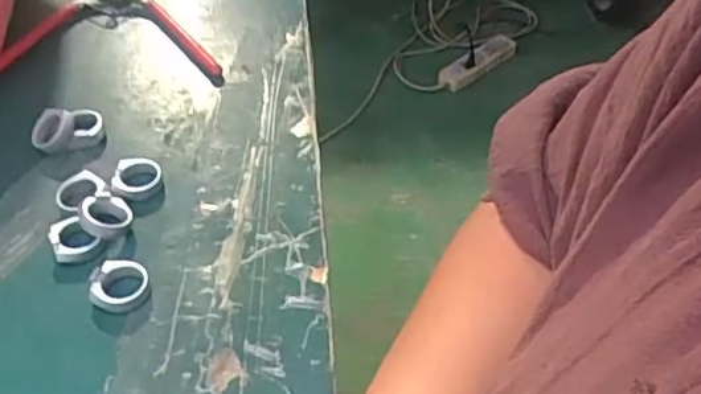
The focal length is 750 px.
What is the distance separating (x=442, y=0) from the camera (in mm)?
1828

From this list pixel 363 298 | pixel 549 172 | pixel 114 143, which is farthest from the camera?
pixel 363 298

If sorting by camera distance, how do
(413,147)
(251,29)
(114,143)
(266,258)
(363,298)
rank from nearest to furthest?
1. (266,258)
2. (114,143)
3. (251,29)
4. (363,298)
5. (413,147)

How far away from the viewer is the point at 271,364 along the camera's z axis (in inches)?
13.07

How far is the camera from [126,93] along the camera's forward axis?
457 millimetres

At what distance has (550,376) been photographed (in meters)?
0.214

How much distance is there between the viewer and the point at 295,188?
0.407 meters

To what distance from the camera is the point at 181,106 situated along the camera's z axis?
17.84 inches

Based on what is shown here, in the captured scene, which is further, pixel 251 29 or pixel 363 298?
pixel 363 298

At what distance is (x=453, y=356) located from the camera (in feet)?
0.929

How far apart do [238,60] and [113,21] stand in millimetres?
99

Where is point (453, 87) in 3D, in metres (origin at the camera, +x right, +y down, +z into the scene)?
(0.231, -0.245, 1.683)

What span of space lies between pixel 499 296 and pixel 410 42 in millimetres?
1507

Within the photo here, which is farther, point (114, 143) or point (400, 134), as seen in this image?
point (400, 134)

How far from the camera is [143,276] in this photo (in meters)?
0.357

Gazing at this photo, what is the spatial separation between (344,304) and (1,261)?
853 mm

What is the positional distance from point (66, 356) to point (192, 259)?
7.3cm

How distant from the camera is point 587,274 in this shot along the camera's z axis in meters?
0.231

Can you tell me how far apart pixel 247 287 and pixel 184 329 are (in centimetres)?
3.7

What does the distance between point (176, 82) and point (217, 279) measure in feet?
0.523

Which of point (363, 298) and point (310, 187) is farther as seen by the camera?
point (363, 298)

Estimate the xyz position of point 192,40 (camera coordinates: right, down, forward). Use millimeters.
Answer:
(-104, -103, 491)

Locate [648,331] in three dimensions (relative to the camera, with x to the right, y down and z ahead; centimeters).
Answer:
(7.4, 3.3, 18.5)
